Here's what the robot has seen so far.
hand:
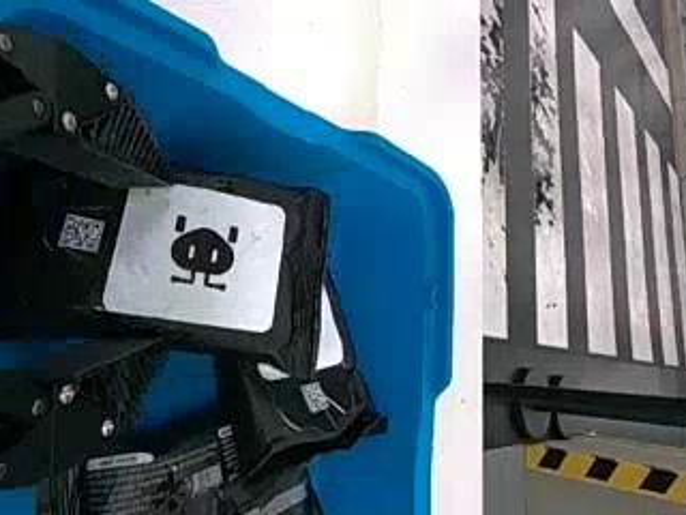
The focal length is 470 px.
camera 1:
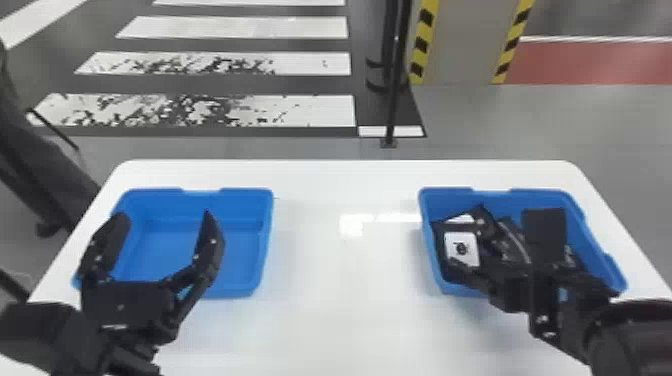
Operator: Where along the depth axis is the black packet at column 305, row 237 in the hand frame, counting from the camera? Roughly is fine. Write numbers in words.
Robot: seven inches
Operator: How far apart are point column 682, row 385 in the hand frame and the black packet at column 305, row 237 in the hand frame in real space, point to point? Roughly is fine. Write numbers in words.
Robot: two hundred fifteen inches
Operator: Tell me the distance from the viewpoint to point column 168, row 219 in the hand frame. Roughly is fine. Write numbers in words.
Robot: seven inches
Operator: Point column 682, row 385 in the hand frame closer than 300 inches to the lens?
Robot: yes
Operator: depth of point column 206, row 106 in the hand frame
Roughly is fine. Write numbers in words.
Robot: seven inches
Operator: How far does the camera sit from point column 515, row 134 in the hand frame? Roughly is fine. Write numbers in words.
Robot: ninety-five inches
